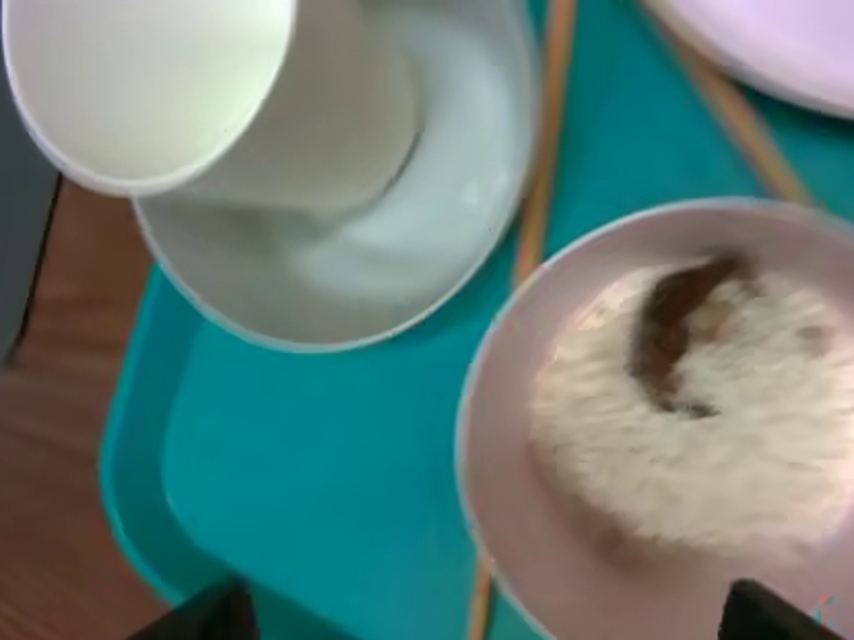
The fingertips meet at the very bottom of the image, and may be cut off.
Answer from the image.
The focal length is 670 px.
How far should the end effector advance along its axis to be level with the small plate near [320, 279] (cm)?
Looking down the gripper's axis, the fingertips are behind the small plate near [320, 279] by 13.8 cm.

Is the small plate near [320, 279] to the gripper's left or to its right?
In the photo, the small plate near [320, 279] is found to the left of the gripper.

